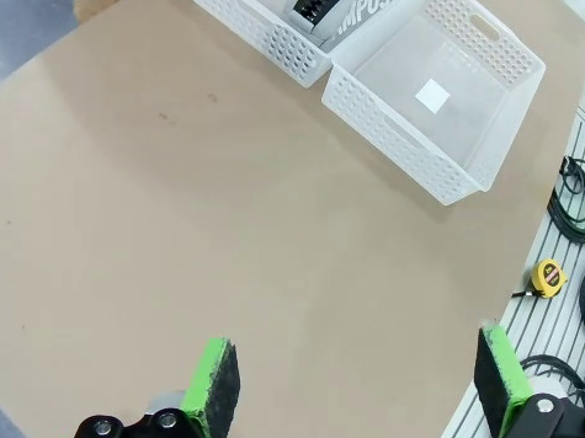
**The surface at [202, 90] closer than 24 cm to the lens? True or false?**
false

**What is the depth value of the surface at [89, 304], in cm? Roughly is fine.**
approximately 36 cm

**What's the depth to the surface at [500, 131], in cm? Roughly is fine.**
approximately 51 cm

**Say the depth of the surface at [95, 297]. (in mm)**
approximately 368 mm

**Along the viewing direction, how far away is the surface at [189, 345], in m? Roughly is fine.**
approximately 0.38 m

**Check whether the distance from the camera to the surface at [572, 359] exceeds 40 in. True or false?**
false

